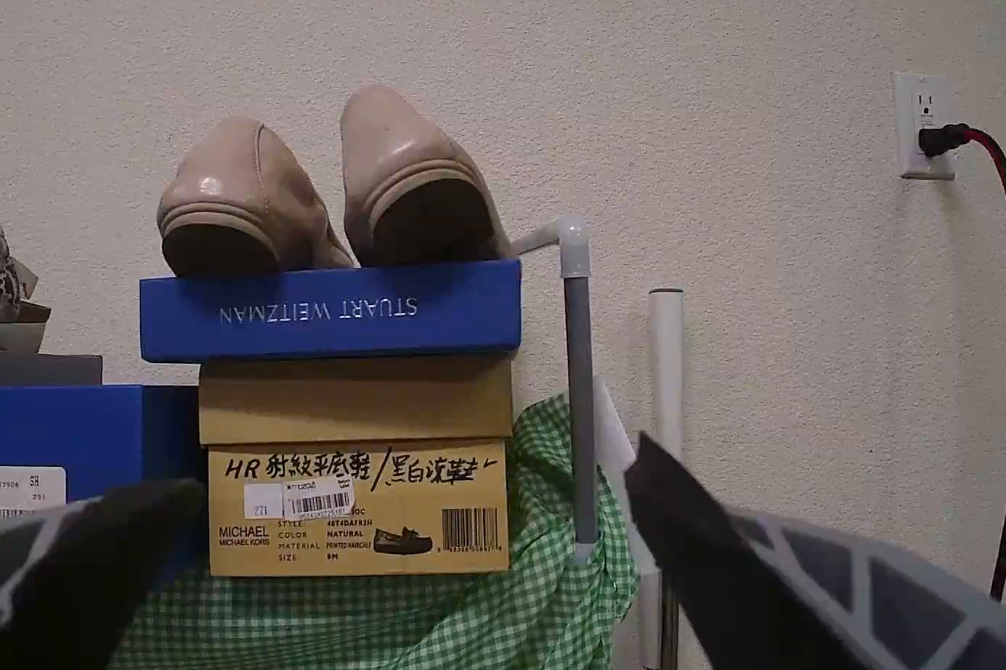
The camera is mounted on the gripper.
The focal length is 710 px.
- Longest visible extent of the blue box near (415, 306)?
- 6.5 inches
- How wide does the hand have to open to take the blue box near (415, 306)?
- 1.5 inches
- What's the range from the camera to the blue box near (415, 306)?
- 11.5 inches
- How much distance separates the camera from the tan box near (343, 507)?
- 12.7 inches
